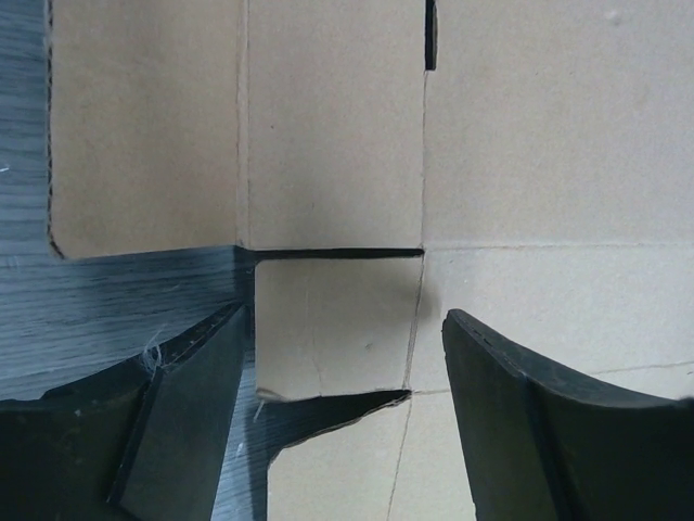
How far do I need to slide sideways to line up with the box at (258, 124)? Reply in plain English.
The lateral shift required before the jaws line up with the box at (258, 124) is 25 millimeters to the left.

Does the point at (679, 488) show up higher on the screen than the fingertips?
No.

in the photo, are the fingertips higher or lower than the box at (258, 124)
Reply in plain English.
In the photo, the fingertips appear lower than the box at (258, 124).

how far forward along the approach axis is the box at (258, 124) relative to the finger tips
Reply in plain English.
To be level with the box at (258, 124), the gripper must still advance 34 millimeters.

